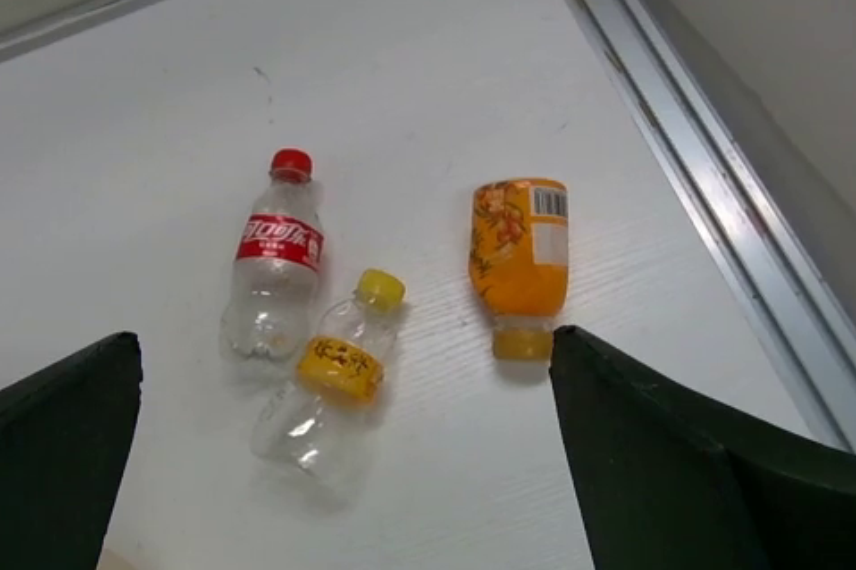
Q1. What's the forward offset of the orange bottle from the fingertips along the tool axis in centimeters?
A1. I'd say 21.1 cm.

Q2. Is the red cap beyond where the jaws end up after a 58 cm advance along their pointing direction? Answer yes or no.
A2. No.

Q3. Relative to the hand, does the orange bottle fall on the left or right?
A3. For the orange bottle, it's right.

